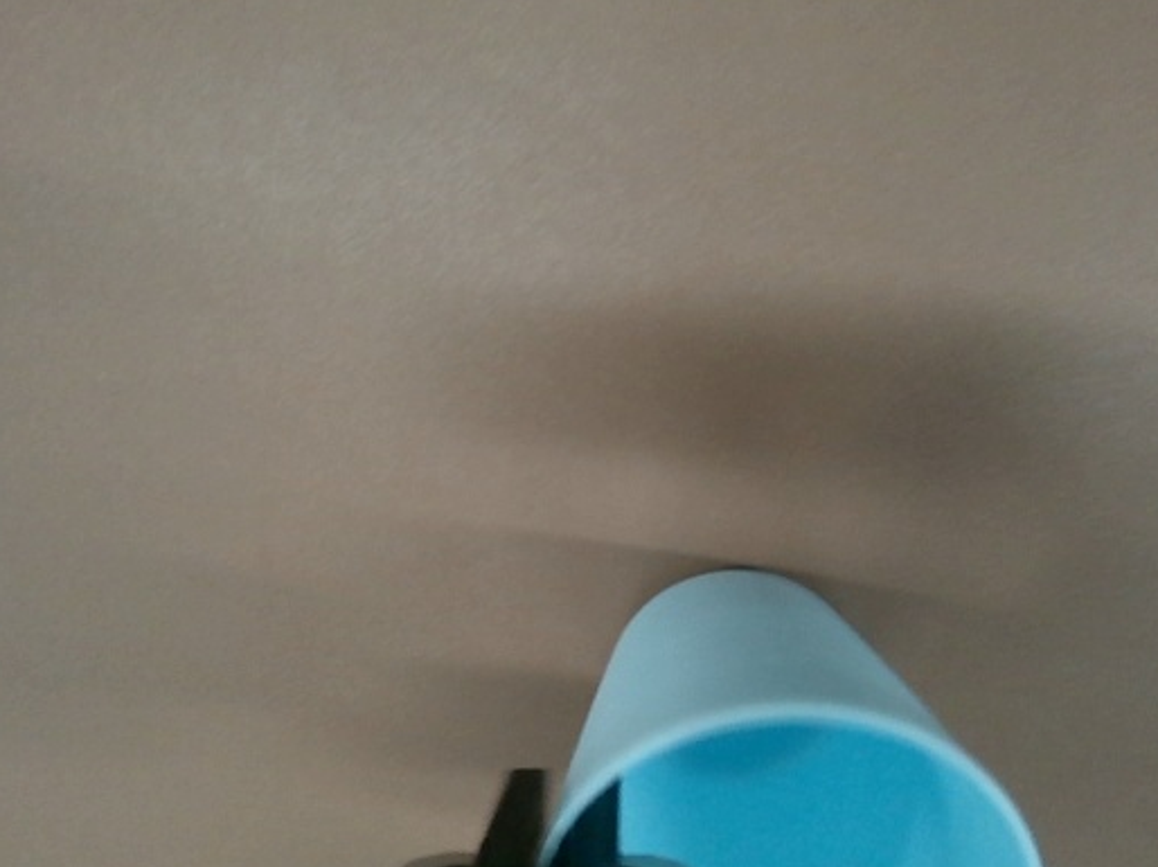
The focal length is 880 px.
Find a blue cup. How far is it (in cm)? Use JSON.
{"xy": [773, 757], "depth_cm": 21.2}
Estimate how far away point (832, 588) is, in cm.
19.9
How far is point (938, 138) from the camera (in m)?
0.175
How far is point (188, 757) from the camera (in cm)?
22.1
